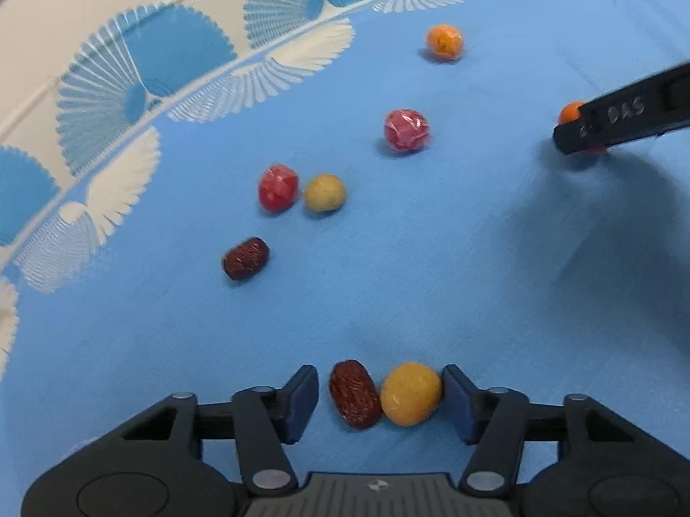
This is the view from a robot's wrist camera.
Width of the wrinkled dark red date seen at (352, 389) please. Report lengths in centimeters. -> Somewhere near 2.1 centimeters.
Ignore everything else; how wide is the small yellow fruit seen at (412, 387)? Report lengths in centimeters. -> 2.4 centimeters
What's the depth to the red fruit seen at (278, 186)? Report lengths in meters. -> Somewhere near 0.235 meters.
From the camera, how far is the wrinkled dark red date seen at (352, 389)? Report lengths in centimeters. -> The camera is 16.1 centimeters from the wrinkled dark red date seen at (352, 389).
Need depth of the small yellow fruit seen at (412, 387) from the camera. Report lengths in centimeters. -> That's 14.1 centimeters.
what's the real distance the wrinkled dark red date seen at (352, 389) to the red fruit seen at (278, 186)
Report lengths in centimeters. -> 14.8 centimeters or so.
